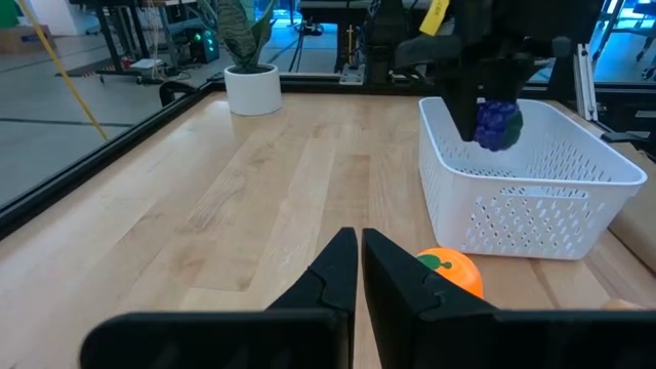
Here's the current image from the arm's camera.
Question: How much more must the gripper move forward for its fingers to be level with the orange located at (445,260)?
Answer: 10.3 centimeters.

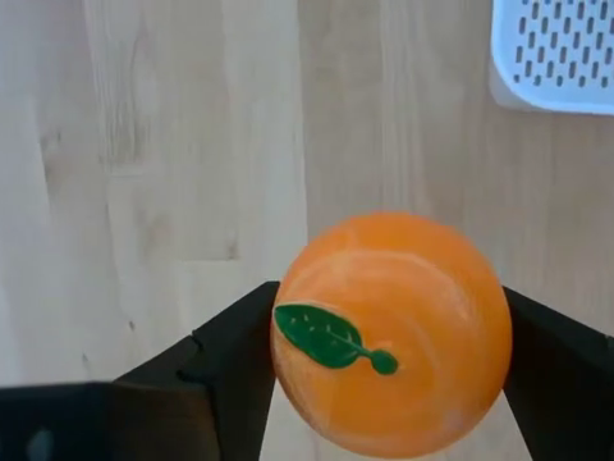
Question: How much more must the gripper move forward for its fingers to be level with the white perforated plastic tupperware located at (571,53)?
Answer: 14.1 centimeters.

